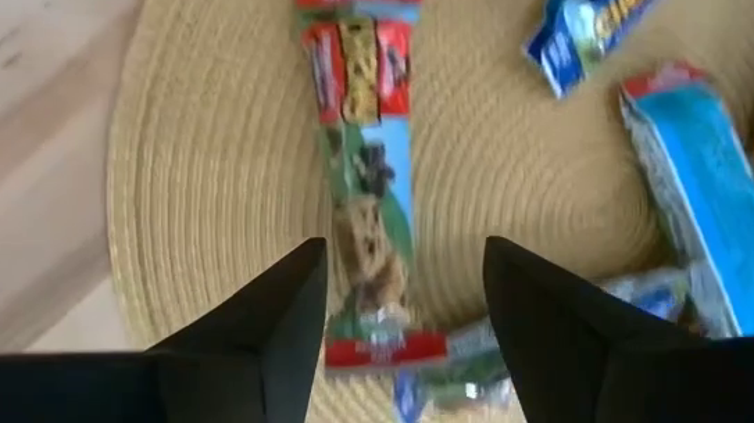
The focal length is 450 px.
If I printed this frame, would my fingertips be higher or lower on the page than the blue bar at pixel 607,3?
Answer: Lower
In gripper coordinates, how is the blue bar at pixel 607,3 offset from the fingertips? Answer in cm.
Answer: 7.0 centimeters to the right / 5.7 centimeters up / 6.1 centimeters forward
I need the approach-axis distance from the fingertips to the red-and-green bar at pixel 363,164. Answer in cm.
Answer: 3.4 centimeters
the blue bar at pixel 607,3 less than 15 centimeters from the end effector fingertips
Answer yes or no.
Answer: Yes
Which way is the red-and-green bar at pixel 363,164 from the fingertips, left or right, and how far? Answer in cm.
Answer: 1.0 centimeters to the left
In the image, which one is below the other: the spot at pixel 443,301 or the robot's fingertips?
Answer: The spot at pixel 443,301
